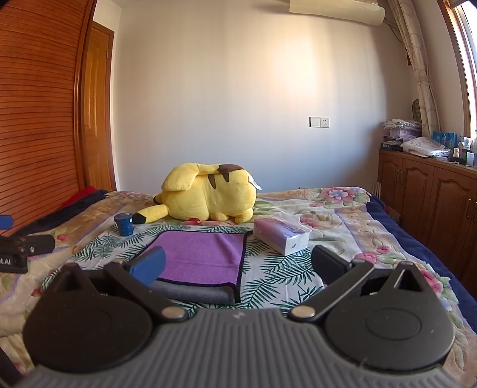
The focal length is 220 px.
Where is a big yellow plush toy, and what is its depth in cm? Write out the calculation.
Position in the image: (202, 192)
Opposite edges: (196, 163), (196, 218)
Apparent size = 218 − 163 = 55 px
Real size ≈ 21.2 cm
Depth = focal length × real size ÷ apparent size = 220 × 21.2 ÷ 55 = 84.8 cm
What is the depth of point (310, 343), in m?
0.043
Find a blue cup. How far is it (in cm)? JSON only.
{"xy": [123, 220], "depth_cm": 63.4}
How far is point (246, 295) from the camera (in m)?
0.405
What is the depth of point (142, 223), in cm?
75.3
